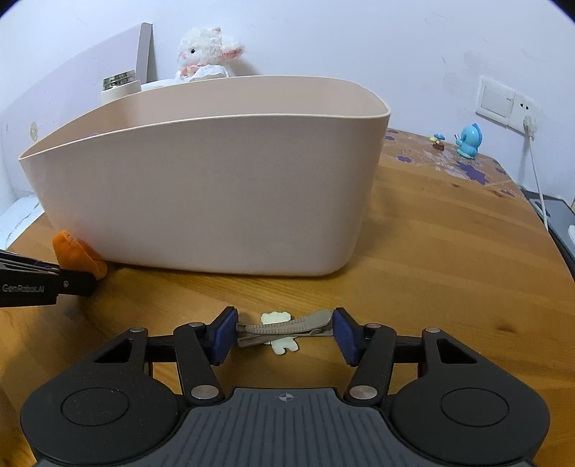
If you stretched a string from point (x=415, y=85) straight to point (x=326, y=314), how long would it be?
A) 52 cm
B) 114 cm
A
What is the distance between point (x=234, y=249) and point (x=488, y=343), measured point to point?
A) 19 cm
B) 33 cm
A
Which one is deeper in the image, point (x=357, y=137) or point (x=234, y=249)?
A) point (x=234, y=249)
B) point (x=357, y=137)
A
How far from the camera would you say point (x=415, y=85) is?
A) 15 cm
B) 25 cm
C) 42 cm
D) 9 cm
C
Could you tell me how far apart point (x=281, y=378) and point (x=317, y=280) really are?
A) 4 cm
B) 3 cm
C) 1 cm
D) 8 cm
D
